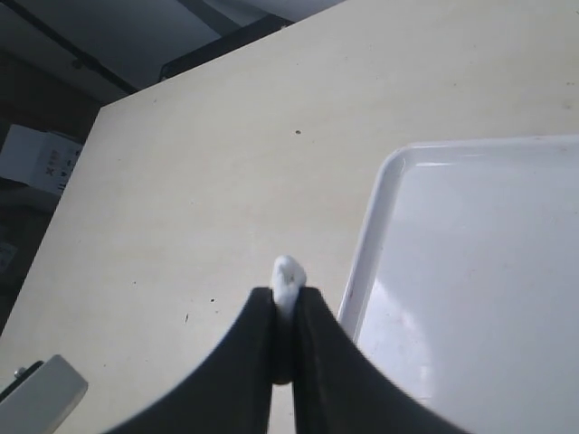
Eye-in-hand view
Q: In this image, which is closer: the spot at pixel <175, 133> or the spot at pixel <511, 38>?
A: The spot at pixel <511, 38>.
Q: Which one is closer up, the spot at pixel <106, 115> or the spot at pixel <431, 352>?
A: The spot at pixel <431, 352>.
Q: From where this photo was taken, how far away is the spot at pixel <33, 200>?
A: Around 182.6 centimeters.
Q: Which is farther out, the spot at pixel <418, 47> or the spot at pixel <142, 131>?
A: The spot at pixel <142, 131>.
